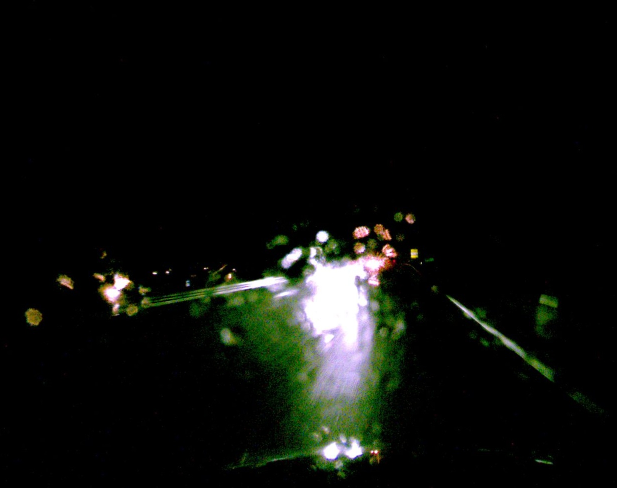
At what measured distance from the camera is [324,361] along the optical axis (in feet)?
24.1

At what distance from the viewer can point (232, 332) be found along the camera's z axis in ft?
36.3

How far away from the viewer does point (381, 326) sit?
11.0 metres

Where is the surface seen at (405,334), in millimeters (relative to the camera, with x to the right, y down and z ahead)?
(1929, 1799, 9555)

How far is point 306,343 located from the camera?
30.4 feet

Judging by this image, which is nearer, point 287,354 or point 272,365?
point 272,365

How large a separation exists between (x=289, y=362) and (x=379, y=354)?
144 cm

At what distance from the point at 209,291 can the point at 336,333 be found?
7345mm

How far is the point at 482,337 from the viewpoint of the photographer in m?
8.96

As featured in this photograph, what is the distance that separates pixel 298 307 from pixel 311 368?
30.5 ft

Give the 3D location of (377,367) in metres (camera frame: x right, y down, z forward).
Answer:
(0.96, 1.73, 6.79)

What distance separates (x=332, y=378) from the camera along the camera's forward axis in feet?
21.4

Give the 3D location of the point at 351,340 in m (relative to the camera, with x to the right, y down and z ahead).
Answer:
(0.81, 1.81, 9.19)

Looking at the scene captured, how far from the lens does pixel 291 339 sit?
9477mm

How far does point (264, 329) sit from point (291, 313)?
3599 mm

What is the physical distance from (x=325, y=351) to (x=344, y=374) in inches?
72.5

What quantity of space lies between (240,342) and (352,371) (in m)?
3.44

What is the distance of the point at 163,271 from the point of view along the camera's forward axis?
12766 millimetres

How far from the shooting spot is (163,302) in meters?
12.9
